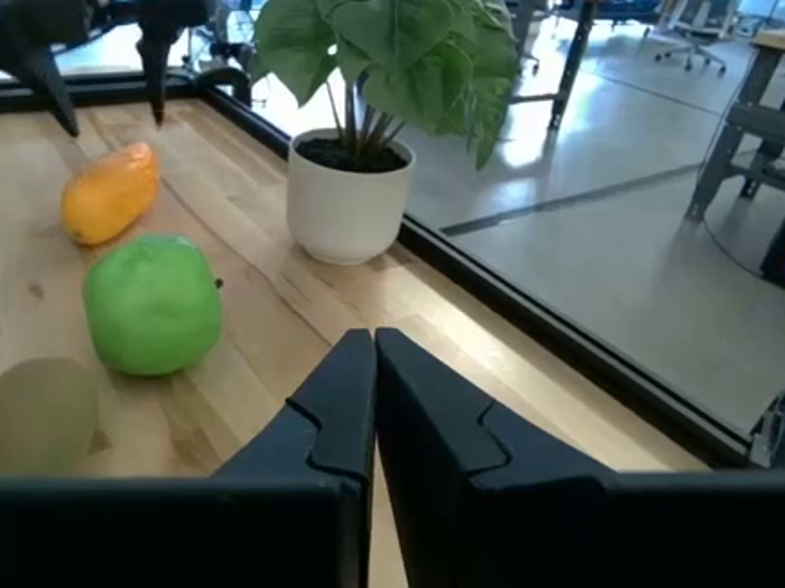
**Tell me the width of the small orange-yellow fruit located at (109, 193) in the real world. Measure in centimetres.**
Best guess: 5 cm.

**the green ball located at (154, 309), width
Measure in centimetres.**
It measures about 7 cm.

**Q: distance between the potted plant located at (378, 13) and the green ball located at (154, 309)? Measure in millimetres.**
Somewhere around 197 mm.

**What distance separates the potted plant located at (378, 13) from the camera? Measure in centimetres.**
I'd estimate 32 cm.

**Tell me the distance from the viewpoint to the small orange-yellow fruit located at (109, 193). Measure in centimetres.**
The depth is 44 cm.

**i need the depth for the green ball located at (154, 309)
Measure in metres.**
0.30 m, roughly.

